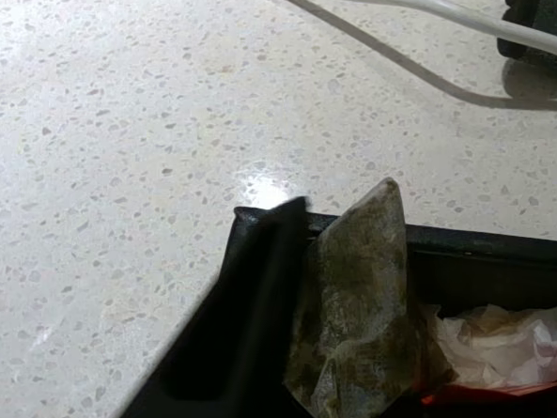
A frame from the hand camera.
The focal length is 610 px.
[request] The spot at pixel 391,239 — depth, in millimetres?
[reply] about 119 millimetres
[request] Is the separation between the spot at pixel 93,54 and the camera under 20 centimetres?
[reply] no
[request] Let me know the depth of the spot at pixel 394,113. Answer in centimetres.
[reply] about 26.5 centimetres
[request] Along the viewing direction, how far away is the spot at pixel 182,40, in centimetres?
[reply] about 30.7 centimetres
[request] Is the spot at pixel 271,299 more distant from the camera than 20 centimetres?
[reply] no
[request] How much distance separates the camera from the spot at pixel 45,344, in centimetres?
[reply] about 22.2 centimetres
